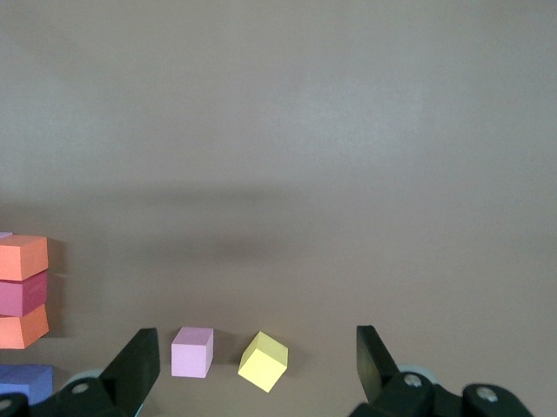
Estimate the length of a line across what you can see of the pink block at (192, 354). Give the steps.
Actual span ≈ 8.1 cm
Edges: (192, 327), (192, 376)
Span in the image = 376 - 327 = 49 px
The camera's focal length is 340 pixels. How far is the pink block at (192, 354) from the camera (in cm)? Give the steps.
Depth = focal length × actual span / span in the image = 340 × 8.1 / 49 = 56.2 cm
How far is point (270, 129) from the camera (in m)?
0.560
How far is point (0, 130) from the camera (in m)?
0.574
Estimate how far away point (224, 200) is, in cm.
58.3
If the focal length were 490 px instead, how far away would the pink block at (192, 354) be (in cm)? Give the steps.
Depth = focal length × actual span / span in the image = 490 × 8.1 / 49 = 81.0 cm
